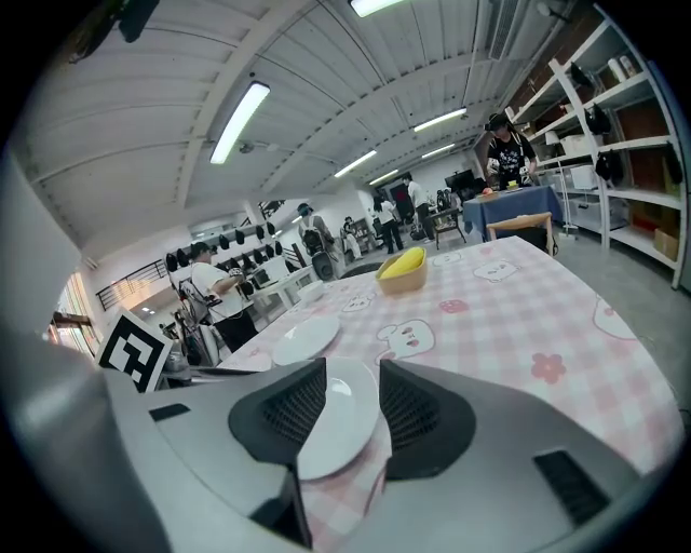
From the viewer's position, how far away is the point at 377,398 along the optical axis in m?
0.145

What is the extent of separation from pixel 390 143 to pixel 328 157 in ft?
5.926

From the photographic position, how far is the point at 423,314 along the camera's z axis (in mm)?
242

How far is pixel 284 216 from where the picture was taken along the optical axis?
4.987 metres

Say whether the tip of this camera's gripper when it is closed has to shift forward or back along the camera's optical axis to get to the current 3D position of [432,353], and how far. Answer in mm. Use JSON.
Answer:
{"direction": "forward", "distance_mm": 63}

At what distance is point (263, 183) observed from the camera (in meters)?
3.365

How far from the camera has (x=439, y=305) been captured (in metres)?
0.244

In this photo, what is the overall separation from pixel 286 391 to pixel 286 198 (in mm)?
5072

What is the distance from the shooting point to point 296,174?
3.616 metres

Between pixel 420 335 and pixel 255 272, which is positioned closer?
pixel 420 335

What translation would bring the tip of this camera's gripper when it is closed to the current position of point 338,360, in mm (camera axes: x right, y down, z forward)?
(-9, 61, 113)

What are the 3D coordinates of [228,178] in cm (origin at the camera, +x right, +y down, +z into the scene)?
(-237.5, -198.0, 245.3)

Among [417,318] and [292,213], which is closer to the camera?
[417,318]

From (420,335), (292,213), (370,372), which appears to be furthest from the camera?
(292,213)

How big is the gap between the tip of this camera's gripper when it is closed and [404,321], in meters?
0.173

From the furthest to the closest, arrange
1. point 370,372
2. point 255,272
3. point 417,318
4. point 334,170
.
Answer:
point 334,170 > point 255,272 > point 417,318 > point 370,372

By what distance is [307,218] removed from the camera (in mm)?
2391

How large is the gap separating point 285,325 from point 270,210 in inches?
223.87

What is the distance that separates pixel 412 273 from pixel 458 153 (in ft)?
22.352

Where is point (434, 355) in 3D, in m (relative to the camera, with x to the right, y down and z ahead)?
(0.096, 0.086, 0.164)

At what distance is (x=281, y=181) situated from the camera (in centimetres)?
361.5

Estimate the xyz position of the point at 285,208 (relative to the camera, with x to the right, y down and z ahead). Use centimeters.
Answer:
(-213.5, -235.7, 496.5)

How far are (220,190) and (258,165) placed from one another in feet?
3.159

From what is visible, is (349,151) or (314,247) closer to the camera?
(314,247)

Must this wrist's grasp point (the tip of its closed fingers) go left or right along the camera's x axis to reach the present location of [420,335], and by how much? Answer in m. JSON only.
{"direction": "right", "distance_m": 0.102}

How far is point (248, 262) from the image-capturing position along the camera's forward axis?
269.9 cm

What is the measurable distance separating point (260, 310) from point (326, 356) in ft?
7.822
